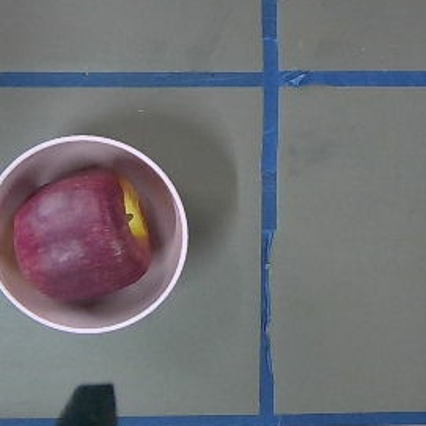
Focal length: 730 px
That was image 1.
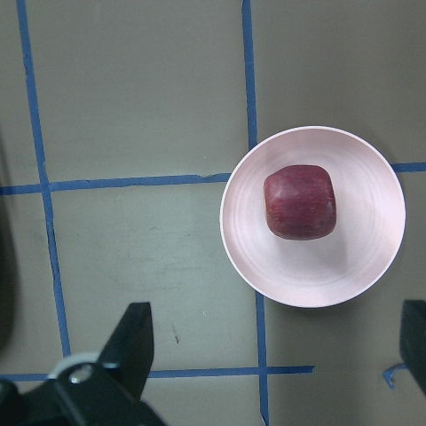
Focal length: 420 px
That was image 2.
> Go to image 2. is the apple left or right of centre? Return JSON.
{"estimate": "right"}
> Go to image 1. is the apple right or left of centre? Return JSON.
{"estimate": "left"}
